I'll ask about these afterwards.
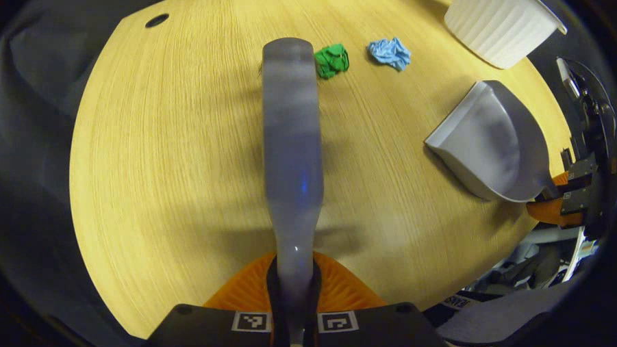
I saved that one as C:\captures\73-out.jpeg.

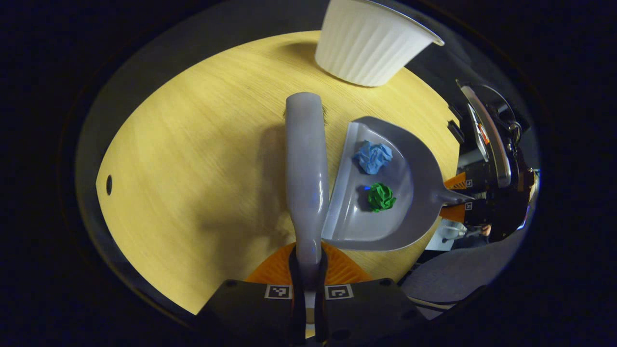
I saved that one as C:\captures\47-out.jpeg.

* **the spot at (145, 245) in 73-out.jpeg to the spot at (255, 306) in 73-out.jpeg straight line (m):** 0.149
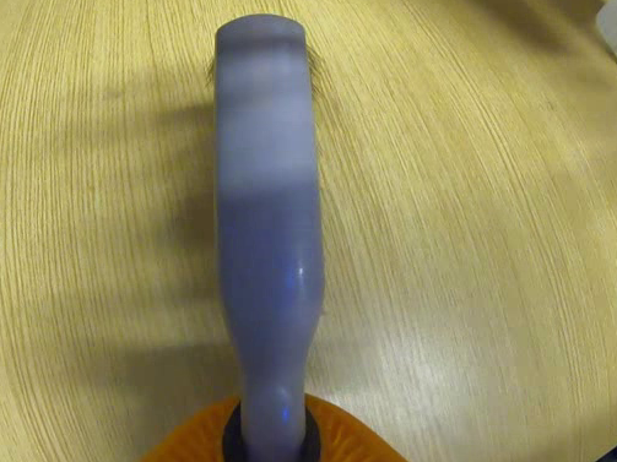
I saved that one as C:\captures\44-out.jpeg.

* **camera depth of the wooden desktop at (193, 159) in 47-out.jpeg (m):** 0.200
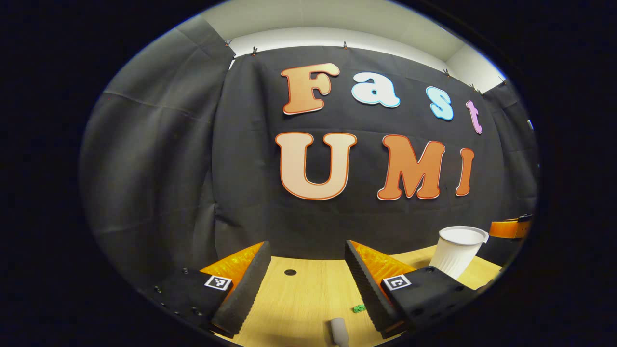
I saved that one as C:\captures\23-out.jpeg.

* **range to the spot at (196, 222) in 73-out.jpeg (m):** 0.166
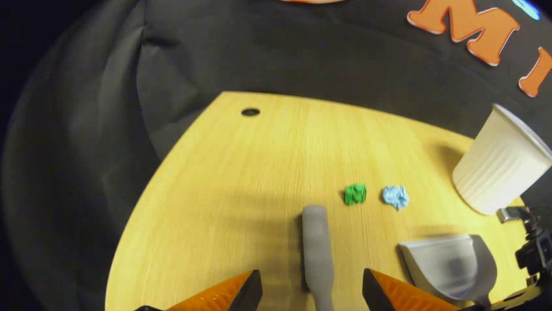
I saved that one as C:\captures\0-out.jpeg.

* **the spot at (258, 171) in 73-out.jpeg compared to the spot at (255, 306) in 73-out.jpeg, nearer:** spot at (255, 306) in 73-out.jpeg
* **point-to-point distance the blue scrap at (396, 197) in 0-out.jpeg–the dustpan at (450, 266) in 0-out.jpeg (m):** 0.165
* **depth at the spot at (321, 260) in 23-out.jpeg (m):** 0.624
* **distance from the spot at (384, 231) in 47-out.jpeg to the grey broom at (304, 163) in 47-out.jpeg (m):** 0.197
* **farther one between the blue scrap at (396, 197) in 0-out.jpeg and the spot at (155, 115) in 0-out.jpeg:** spot at (155, 115) in 0-out.jpeg
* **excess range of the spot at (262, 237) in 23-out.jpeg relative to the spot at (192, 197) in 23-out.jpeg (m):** 0.157
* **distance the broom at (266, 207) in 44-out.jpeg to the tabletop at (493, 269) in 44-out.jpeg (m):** 0.165
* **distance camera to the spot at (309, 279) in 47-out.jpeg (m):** 0.090
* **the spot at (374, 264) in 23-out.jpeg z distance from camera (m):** 0.089
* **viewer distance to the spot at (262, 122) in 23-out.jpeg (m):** 0.628
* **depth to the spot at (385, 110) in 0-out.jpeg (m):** 0.541
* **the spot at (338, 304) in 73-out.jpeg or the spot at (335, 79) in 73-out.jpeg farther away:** spot at (335, 79) in 73-out.jpeg
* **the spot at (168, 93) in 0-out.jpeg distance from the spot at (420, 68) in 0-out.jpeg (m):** 0.713
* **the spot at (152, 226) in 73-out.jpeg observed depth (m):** 0.158
